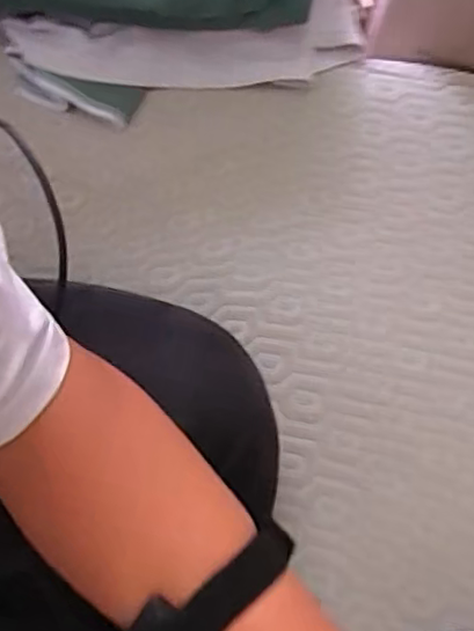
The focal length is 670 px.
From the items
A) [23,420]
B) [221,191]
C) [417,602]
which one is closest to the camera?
[23,420]

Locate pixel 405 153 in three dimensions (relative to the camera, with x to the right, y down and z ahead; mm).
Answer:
(140, -136, 543)

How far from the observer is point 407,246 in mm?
525

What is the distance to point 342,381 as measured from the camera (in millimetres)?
508

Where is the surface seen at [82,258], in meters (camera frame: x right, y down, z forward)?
(-0.122, -0.047, 0.536)

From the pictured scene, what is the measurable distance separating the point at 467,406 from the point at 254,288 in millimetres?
180

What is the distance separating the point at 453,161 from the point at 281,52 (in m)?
0.170

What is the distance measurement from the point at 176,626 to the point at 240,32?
429mm

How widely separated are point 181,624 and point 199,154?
34.7 cm

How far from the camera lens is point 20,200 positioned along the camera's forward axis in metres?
0.534

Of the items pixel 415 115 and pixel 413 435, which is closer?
pixel 413 435

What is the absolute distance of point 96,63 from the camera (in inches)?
21.28

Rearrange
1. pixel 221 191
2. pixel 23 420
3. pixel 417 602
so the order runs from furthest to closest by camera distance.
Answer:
pixel 221 191 → pixel 417 602 → pixel 23 420

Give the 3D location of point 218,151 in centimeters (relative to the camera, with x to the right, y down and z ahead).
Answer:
(-1.5, -13.6, 53.9)

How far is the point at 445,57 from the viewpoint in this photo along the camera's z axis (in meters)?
0.594

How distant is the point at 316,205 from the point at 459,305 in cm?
13.5

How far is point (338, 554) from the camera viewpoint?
19.36 inches

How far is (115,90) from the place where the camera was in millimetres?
541

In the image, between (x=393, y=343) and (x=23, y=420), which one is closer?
(x=23, y=420)

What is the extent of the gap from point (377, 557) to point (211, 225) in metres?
0.268

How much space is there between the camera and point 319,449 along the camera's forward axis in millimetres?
504

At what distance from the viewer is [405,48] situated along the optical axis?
608 millimetres
